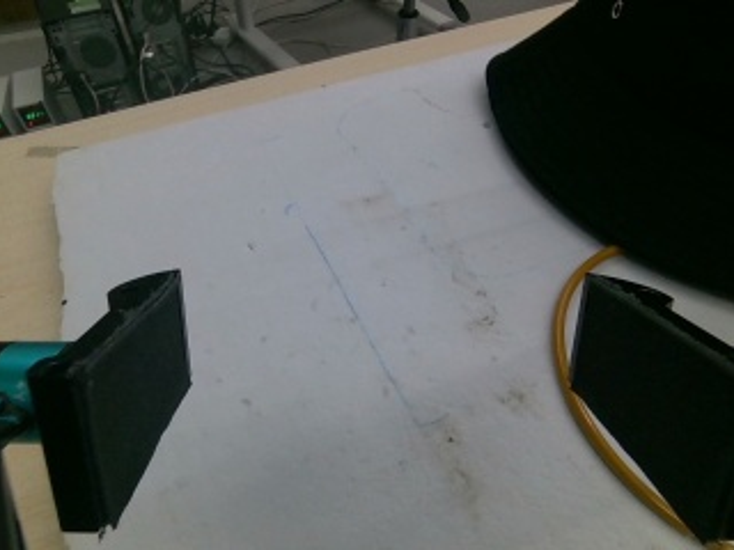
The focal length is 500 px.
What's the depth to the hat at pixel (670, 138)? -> 28.8 centimeters
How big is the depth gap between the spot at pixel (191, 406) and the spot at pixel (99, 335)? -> 13.6 centimeters
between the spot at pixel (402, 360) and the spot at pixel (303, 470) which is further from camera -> the spot at pixel (402, 360)
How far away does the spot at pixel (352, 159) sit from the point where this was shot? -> 31.7 centimeters
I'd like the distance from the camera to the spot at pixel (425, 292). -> 25.0 centimeters
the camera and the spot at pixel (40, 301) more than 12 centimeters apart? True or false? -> true
